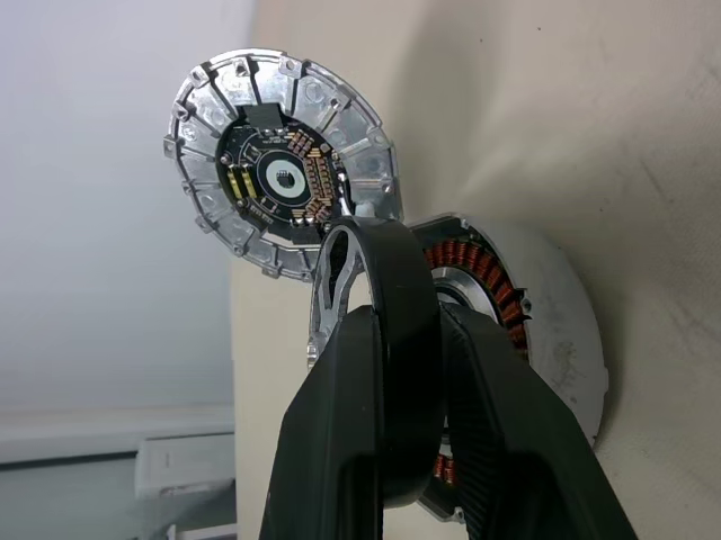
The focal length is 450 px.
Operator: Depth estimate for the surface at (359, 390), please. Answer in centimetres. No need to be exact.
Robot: Somewhere near 7 cm.
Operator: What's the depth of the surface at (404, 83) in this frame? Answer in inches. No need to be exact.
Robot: 9 in.
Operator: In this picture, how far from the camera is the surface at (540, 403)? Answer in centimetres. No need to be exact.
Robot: About 7 cm.
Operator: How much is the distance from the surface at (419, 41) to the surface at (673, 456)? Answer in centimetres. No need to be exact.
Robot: About 19 cm.
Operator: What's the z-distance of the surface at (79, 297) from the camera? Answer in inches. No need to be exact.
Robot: It's roughly 35 in from the lens.
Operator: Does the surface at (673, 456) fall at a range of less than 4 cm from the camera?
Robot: no
